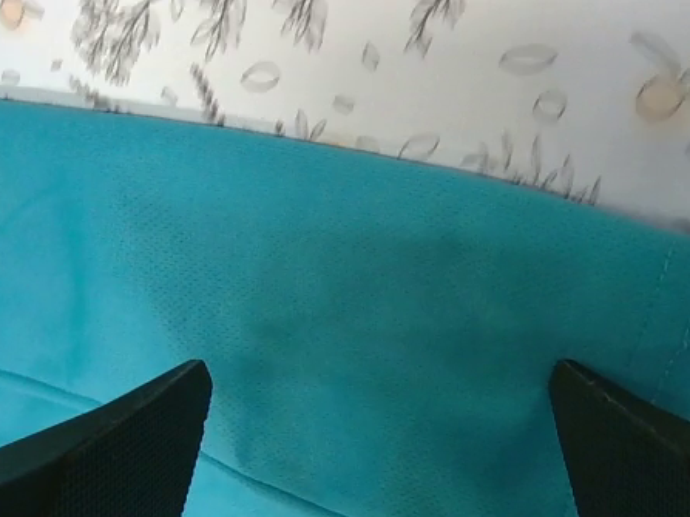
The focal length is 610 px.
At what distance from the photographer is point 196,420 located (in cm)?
14.0

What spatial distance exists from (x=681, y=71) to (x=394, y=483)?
0.12 metres

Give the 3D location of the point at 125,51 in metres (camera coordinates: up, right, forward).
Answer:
(0.056, -0.060, 0.173)

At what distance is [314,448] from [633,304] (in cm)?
9.1

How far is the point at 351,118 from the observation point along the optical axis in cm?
15.2

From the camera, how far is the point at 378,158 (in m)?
0.15

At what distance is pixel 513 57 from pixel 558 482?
10.1 centimetres

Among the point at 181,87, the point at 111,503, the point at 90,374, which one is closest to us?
the point at 111,503

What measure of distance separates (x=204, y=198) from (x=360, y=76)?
2.07 inches

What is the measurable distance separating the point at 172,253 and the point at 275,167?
0.130 ft

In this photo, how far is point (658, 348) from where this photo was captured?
0.421 ft

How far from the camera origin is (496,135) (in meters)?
0.14

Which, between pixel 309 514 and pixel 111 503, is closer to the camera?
pixel 111 503

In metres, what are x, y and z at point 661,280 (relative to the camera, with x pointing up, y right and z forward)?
(-0.005, 0.068, 0.126)

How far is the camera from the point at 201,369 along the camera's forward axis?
14.5 centimetres

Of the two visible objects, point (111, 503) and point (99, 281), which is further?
point (99, 281)

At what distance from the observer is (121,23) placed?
0.562 feet

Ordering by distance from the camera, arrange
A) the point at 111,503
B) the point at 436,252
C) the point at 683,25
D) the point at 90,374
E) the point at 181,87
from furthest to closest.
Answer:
the point at 90,374 → the point at 181,87 → the point at 436,252 → the point at 683,25 → the point at 111,503

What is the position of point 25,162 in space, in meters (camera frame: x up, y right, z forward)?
(0.028, -0.095, 0.188)

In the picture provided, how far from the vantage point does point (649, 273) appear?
0.416 feet

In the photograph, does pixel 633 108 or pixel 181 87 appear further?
pixel 181 87

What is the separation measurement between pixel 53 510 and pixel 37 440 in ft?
0.06

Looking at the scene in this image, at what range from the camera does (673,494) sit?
0.268 ft
